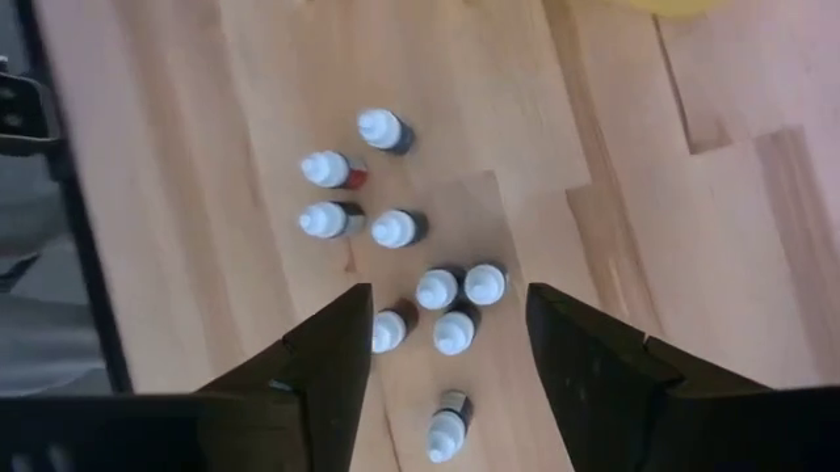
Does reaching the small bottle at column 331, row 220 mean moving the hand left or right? left
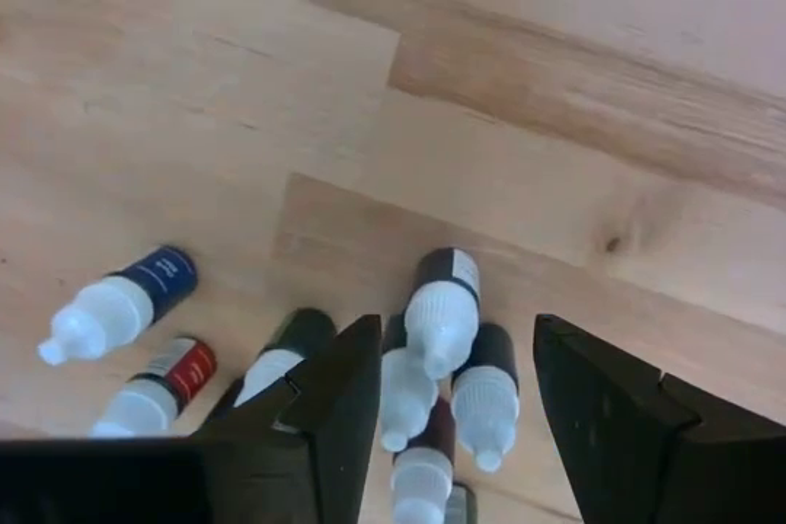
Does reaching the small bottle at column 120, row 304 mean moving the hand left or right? left
